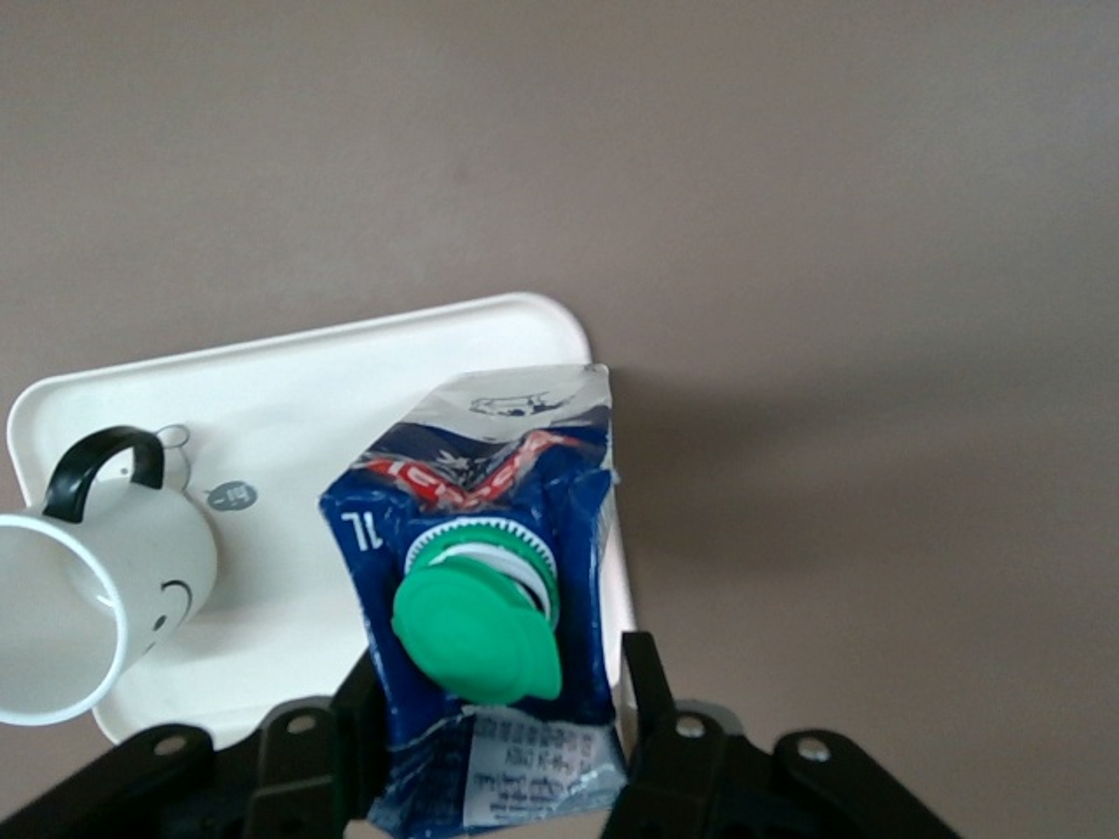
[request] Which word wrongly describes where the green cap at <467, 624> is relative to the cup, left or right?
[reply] left
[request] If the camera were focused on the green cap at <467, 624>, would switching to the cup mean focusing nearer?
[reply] no
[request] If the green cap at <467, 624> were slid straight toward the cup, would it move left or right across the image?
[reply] left
